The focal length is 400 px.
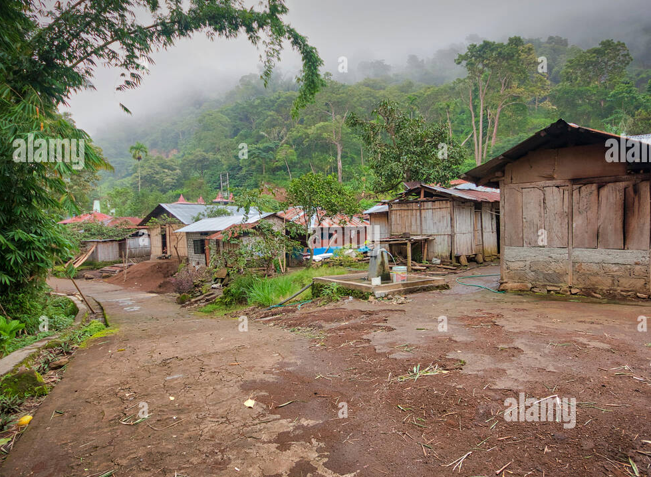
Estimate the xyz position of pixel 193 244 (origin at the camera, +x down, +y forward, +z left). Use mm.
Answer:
(479, 25775, 8305)

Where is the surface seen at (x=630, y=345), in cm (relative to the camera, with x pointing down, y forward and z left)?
(132, 465, -376)

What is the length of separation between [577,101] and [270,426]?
54.8 metres

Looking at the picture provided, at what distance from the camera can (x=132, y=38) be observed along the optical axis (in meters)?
9.92

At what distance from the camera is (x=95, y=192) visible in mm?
67553

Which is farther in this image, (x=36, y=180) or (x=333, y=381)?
(x=36, y=180)

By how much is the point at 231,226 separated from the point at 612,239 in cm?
1641

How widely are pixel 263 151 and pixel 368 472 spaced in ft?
178

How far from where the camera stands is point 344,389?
4.04m

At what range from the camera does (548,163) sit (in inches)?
349

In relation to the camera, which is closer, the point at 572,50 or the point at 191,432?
the point at 191,432

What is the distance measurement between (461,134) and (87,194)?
131ft

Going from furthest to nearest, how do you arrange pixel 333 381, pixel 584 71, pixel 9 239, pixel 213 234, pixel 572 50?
pixel 572 50 → pixel 584 71 → pixel 213 234 → pixel 9 239 → pixel 333 381

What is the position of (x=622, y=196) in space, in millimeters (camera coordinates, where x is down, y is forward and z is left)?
(-824, 7840, -5983)

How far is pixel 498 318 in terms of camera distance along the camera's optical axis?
6566 mm

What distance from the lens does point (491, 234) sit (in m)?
17.7

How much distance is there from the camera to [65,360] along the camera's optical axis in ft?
20.1

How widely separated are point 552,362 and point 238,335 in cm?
512

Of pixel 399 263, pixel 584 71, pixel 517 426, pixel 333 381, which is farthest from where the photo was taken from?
pixel 584 71

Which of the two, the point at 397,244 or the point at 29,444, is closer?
the point at 29,444

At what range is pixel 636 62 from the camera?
3079 inches

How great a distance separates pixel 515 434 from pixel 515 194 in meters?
7.52

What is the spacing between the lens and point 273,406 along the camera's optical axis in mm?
3759
